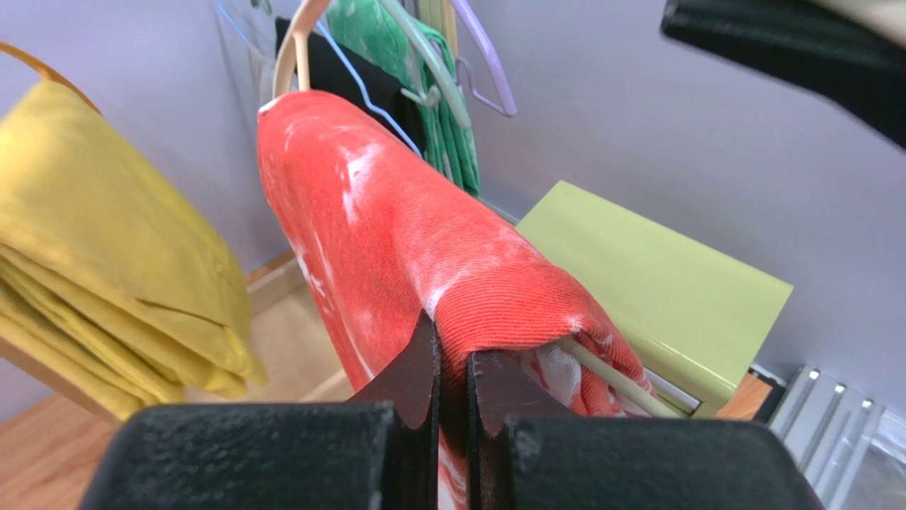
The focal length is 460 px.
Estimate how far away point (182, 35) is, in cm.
55.9
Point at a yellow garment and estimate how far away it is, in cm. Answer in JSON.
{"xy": [121, 270], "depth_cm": 36.1}
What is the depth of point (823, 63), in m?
0.07
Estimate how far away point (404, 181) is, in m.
0.16
